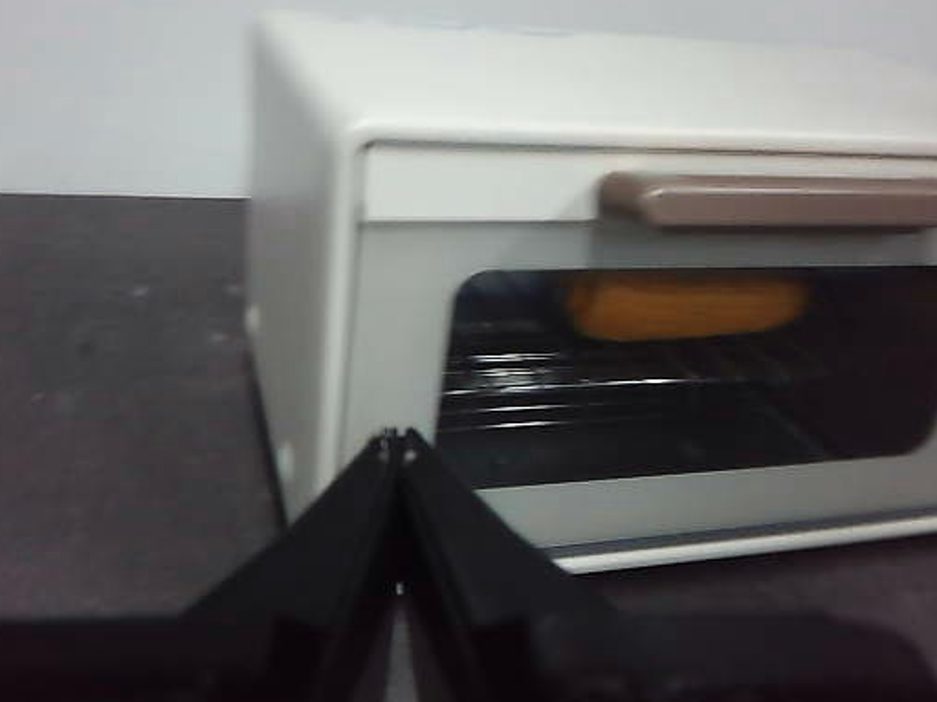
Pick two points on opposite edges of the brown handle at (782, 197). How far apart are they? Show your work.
True size ≈ 1.6 cm
Opposite edges: (782, 228), (783, 177)
Apparent size = √((783 − 782)² + (228 − 177)²) = 51 px
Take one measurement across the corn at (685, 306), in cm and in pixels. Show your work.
True size ≈ 11.3 cm
Opposite edges: (565, 310), (805, 303)
Apparent size = √((805 − 565)² + (310 − 303)²) = 240 px
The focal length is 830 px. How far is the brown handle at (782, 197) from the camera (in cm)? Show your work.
Depth = focal length × true size / apparent size = 830 × 1.6 / 51 = 26.0 cm
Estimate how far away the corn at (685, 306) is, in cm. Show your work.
Depth = focal length × true size / apparent size = 830 × 11.3 / 240 = 39.1 cm
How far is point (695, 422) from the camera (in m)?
0.419
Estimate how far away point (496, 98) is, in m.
0.270
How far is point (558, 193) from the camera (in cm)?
25.3
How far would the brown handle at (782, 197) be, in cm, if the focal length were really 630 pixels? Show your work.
Depth = focal length × true size / apparent size = 630 × 1.6 / 51 = 19.8 cm
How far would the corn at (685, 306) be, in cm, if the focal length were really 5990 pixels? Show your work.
Depth = focal length × true size / apparent size = 5990 × 11.3 / 240 = 282.0 cm
